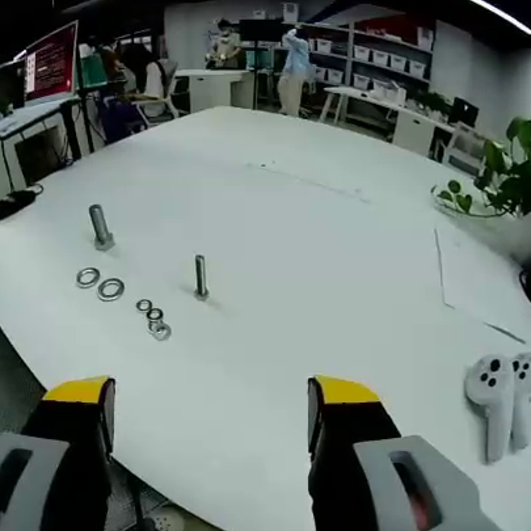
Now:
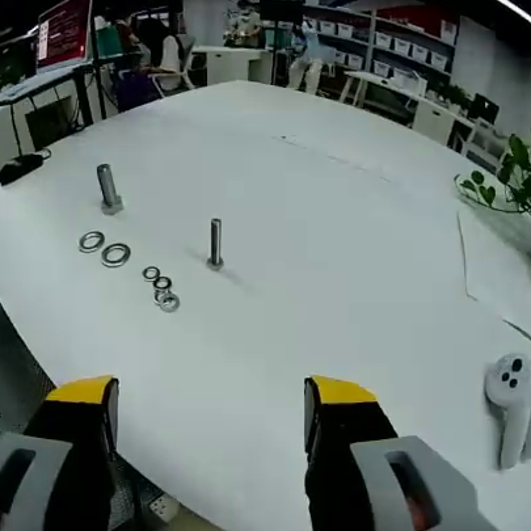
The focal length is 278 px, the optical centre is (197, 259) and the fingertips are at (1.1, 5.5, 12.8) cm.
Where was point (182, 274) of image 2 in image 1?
[173, 306]
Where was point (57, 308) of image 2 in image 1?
[59, 339]
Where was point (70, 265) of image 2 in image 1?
[68, 300]
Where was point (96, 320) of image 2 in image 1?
[96, 349]
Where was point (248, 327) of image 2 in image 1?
[234, 350]
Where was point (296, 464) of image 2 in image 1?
[296, 469]
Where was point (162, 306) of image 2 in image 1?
[155, 335]
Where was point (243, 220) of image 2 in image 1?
[227, 250]
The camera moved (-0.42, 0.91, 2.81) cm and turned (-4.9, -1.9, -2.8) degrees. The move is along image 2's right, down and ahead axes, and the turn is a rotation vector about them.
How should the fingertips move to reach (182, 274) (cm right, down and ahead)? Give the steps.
In image 1: (173, 306)
Lens distortion: small
Corrected for the turn = (173, 306) rotated by (4.9, 1.9, 2.8) degrees = (181, 281)
Parallax in y = 281 - 274 = 7 px, too small to triangulate
Estimated depth: about 28.5 cm
Right of the camera = (x - centre x) * depth / focal length = (182 - 197) * 28.5 / 278 = -1.5 cm
Down from the camera = (y - centre y) * depth / focal length = (274 - 259) * 28.5 / 278 = 1.5 cm
From the fingertips = (right, down, depth) - fingertips = (-1.5, 1.5, 28.5) - (1.1, 5.5, 12.8) = (-2.6, -4.0, 15.7) cm
Would the fingertips close on that exact spot? no
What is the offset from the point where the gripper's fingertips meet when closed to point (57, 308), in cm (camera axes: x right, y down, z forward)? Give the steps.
In image 1: (59, 339)
Lens distortion: too large to triangulate
Estimated depth: about 26.1 cm
Right of the camera: about -14.7 cm
Down from the camera: about 5.2 cm
From the fingertips = (right, down, depth) - fingertips = (-14.7, 5.2, 26.1) - (1.1, 5.5, 12.8) = (-15.8, -0.3, 13.3) cm
Would the fingertips close on that exact spot? no
